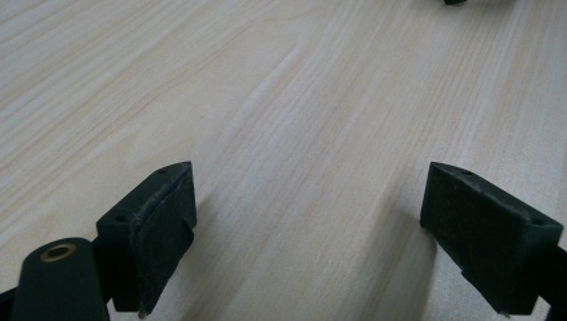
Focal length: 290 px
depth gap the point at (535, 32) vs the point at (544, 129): 28 millimeters
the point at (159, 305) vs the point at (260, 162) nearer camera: the point at (159, 305)
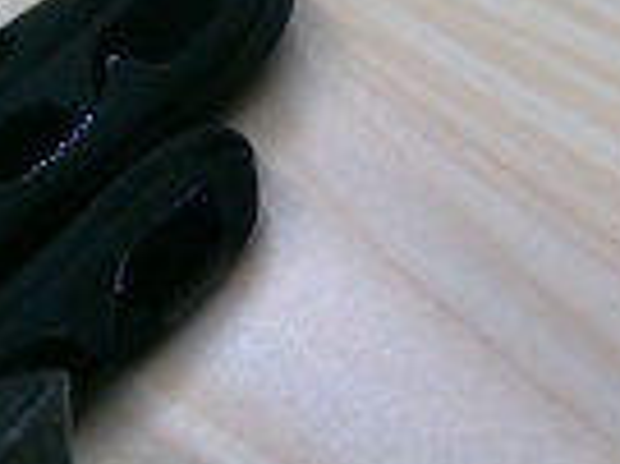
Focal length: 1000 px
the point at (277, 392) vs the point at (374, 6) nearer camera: the point at (277, 392)
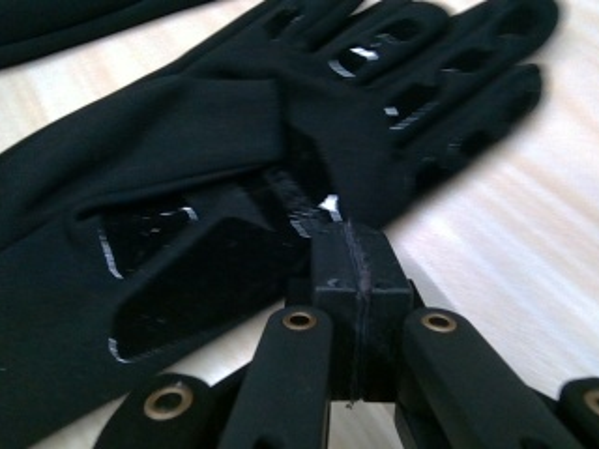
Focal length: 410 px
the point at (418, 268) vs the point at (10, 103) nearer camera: the point at (418, 268)
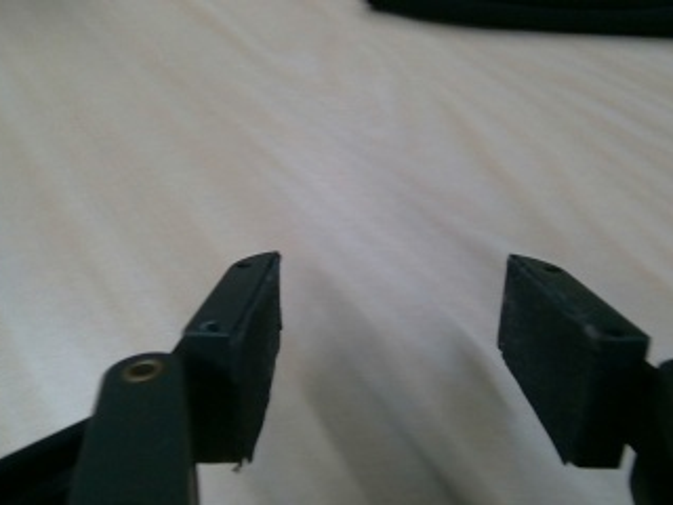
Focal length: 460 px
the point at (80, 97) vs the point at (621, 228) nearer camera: the point at (621, 228)
